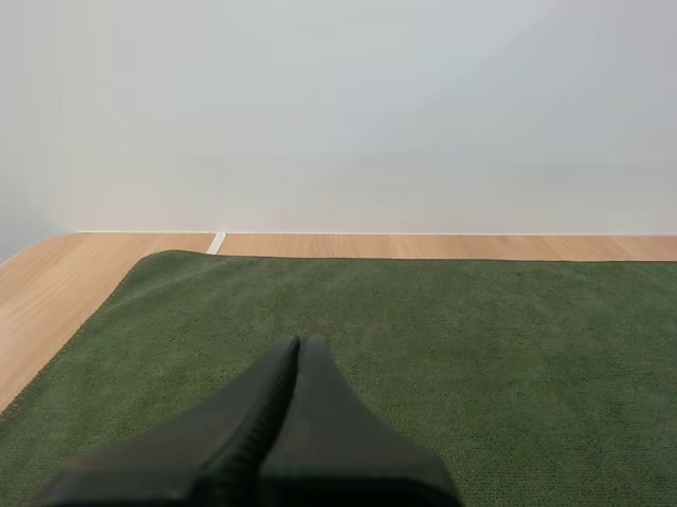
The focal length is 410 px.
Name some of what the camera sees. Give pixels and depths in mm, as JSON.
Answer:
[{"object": "towel", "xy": [423, 338], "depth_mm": 330}]

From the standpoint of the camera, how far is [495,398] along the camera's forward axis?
278mm

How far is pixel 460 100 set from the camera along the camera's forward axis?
41.1 cm

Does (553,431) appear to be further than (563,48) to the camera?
No

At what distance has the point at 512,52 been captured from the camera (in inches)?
15.23

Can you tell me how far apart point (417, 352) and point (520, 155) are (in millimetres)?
257

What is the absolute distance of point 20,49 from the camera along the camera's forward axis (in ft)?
1.283

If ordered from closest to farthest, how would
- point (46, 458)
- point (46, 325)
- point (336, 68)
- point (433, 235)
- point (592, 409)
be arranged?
point (46, 458)
point (592, 409)
point (46, 325)
point (336, 68)
point (433, 235)

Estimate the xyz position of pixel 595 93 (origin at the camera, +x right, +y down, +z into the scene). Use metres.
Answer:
(0.248, -0.157, 0.406)

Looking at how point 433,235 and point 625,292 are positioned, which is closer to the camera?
point 625,292

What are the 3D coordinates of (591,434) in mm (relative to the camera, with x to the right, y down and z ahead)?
(153, 115, 254)

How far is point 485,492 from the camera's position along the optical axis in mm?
223

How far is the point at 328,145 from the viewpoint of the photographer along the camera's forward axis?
43.9cm

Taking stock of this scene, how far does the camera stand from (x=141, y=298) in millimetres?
373

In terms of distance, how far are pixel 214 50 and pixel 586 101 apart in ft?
1.217

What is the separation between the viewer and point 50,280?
1.326 ft

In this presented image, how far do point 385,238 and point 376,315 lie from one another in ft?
0.500

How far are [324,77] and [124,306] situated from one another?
28.4cm
